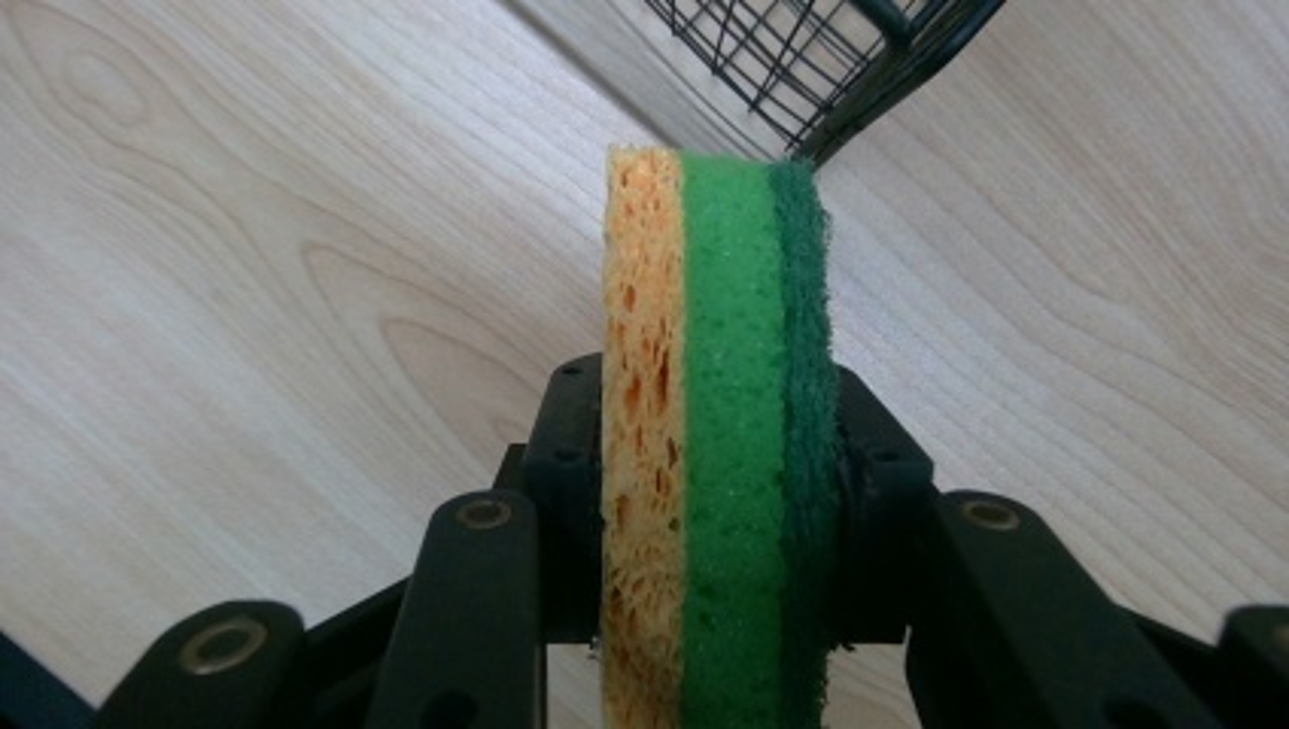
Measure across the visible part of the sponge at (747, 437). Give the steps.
Actual size: about 2.6 cm
Opposite edges: (603, 437), (831, 437)
Apparent size = 831 - 603 = 228 px
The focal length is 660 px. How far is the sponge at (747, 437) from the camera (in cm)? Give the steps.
Distance from the camera = focal length * actual size / apparent size = 660 * 2.6 / 228 = 7.5 cm
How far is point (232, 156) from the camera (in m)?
0.17
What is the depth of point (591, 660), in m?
0.18
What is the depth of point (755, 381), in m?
0.07
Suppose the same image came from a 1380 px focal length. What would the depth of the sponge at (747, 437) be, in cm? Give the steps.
Distance from the camera = focal length * actual size / apparent size = 1380 * 2.6 / 228 = 15.7 cm
